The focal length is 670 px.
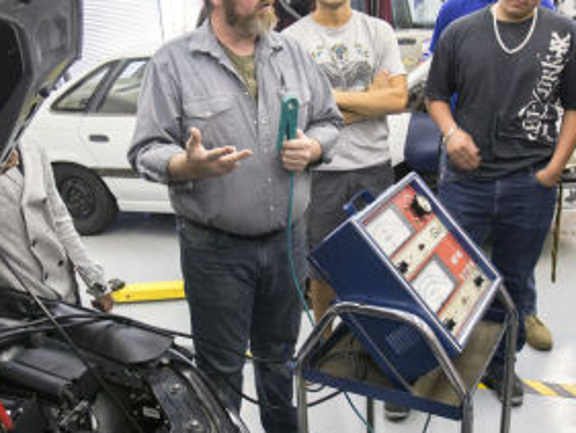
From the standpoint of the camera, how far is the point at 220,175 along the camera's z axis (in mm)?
2016

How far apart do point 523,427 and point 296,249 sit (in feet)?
3.94

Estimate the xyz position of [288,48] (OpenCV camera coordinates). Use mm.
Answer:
(-10, -550, 2249)

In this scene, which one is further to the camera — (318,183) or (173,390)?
(318,183)

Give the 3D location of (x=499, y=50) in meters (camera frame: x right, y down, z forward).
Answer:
(0.79, -0.63, 2.71)

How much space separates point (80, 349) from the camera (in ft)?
5.67

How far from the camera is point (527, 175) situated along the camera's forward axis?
2.76 metres

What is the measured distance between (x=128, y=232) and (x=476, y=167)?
2.93m

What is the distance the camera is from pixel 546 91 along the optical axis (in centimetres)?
271

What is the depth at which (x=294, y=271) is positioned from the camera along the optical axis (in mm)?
2194

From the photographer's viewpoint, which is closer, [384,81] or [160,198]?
[384,81]

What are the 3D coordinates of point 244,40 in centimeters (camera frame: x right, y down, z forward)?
(-15, -57, 219)

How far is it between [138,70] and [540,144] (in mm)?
2674

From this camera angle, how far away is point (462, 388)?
1510 millimetres

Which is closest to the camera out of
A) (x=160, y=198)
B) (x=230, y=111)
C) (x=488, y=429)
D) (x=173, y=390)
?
(x=173, y=390)

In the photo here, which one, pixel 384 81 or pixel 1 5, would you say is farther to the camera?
pixel 384 81

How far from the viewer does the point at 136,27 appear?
9736 mm

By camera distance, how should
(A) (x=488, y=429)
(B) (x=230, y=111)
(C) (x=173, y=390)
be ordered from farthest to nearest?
(A) (x=488, y=429), (B) (x=230, y=111), (C) (x=173, y=390)

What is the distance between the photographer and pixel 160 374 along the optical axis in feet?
5.52

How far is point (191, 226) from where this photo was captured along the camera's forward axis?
2.17 m

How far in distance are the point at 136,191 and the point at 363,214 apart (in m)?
3.21

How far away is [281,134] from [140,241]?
291 cm

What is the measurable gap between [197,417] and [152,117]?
39.0 inches
